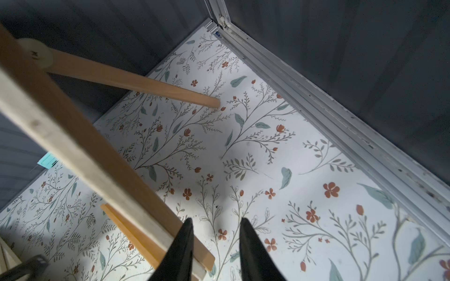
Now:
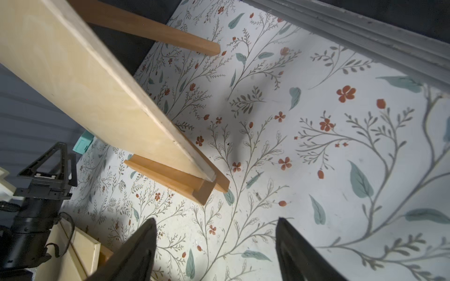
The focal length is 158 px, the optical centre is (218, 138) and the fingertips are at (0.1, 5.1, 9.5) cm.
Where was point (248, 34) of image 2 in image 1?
[248, 98]
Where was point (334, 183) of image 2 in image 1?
[315, 279]
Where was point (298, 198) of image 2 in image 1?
out of view
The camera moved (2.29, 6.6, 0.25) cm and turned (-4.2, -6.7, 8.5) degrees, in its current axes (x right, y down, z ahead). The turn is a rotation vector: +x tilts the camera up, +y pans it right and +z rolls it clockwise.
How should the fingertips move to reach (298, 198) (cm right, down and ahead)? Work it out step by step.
In image 1: out of view, so can't triangulate
Estimated depth ≈ 17.0 cm
Right of the camera ≈ 8.7 cm
Down from the camera ≈ 6.1 cm
From the fingertips = (right, down, depth) - fingertips = (8.7, 6.1, 17.0) - (0.1, 5.1, 9.5) = (8.6, 1.0, 7.5) cm
Between the fingers? no
